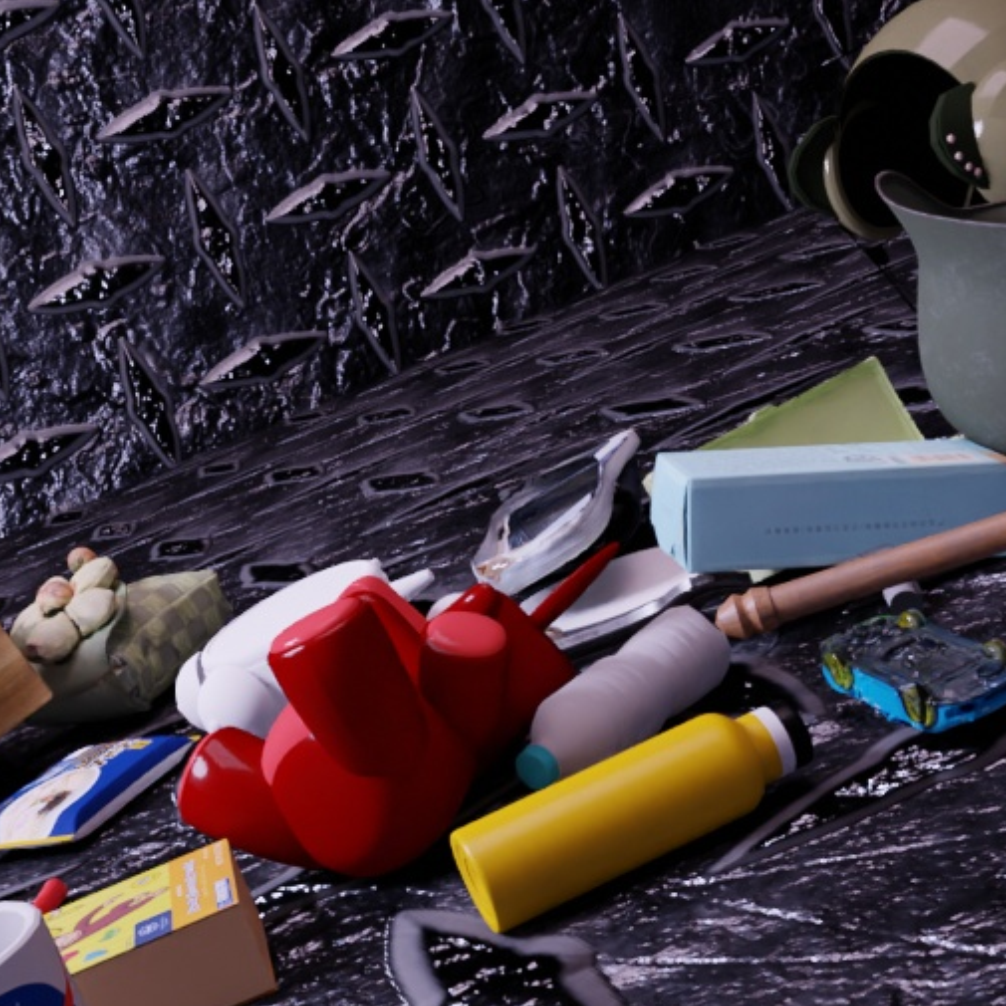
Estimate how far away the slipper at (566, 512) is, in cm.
119.6
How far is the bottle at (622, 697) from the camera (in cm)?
84.2
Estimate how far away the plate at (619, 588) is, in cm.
110.1
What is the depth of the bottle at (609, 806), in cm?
71.4
